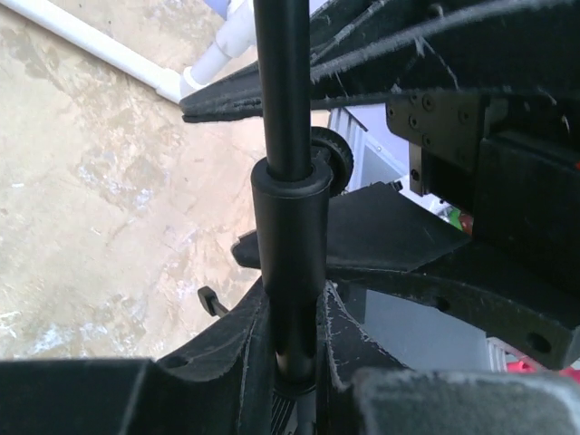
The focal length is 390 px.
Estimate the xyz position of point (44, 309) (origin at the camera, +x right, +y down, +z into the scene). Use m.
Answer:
(-0.204, 0.077, 0.338)

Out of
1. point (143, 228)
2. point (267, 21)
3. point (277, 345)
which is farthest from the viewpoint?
point (143, 228)

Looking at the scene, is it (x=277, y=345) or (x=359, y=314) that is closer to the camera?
(x=277, y=345)

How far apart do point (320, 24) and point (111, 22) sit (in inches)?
18.26

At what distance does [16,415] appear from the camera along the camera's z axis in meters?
0.032

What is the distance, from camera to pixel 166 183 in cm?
45.9

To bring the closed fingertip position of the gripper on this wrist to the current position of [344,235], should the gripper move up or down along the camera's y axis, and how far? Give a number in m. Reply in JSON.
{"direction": "up", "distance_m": 0.019}

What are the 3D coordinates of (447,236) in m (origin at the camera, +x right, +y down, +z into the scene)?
(0.058, 0.007, 0.139)

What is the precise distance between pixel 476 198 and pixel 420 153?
0.037m

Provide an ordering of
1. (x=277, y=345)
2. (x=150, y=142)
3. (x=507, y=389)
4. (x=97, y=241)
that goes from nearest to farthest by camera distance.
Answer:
(x=507, y=389) < (x=277, y=345) < (x=97, y=241) < (x=150, y=142)

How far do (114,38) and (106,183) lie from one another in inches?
7.81

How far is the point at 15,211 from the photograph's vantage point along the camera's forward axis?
1.155 ft

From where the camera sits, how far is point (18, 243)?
1.129 feet

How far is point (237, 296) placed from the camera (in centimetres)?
46.3

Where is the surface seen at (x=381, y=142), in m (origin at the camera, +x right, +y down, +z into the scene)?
(0.194, -0.158, 0.816)

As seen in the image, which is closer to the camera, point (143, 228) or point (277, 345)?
point (277, 345)

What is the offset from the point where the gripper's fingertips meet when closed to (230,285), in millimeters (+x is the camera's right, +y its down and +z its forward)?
(-72, 54, 315)

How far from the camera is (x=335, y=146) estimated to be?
0.355ft

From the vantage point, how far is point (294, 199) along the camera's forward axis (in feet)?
0.288

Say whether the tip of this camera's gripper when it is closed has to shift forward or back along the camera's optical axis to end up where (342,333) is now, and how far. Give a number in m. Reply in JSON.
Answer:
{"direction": "back", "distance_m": 0.060}

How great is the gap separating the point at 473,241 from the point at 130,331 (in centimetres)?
33.6

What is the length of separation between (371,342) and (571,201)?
6.9 cm

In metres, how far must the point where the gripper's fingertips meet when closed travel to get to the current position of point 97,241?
0.302

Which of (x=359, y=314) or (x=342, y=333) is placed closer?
(x=342, y=333)

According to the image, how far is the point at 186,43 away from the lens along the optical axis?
0.565 m

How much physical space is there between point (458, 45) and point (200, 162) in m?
0.446

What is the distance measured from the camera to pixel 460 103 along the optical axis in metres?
0.123
